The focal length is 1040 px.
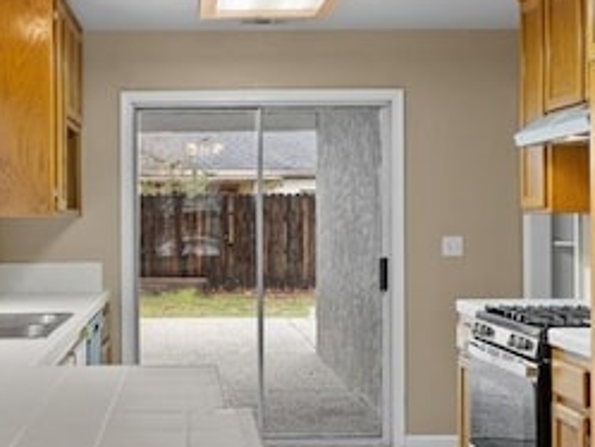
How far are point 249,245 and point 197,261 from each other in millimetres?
306

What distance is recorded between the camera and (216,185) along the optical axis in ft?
18.8

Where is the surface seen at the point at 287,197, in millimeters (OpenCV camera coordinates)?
(-60, -146, 5782)

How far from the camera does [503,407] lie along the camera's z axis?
4.15 m

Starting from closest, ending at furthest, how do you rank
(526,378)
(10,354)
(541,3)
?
1. (10,354)
2. (526,378)
3. (541,3)

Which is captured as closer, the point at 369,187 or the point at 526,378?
the point at 526,378

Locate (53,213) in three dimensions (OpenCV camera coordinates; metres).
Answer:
(-1.08, -0.04, 4.52)

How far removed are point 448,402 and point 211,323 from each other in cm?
134

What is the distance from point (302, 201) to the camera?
5.80 metres

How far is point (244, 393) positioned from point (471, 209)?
5.22 feet

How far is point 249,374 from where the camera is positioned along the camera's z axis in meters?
5.78

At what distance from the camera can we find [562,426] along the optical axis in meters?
3.67

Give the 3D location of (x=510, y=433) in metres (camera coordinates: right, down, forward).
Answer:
(0.79, 0.79, 4.06)

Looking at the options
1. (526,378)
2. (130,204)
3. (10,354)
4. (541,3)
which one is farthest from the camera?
(130,204)

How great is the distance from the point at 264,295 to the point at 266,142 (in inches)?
33.3

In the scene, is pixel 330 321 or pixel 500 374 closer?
pixel 500 374

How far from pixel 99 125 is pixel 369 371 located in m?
2.01

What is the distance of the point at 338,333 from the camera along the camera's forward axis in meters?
5.84

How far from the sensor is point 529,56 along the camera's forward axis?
190 inches

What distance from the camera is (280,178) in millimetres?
5771

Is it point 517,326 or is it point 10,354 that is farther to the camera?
point 517,326

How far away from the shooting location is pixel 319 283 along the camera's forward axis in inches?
230

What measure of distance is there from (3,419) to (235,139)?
12.8ft
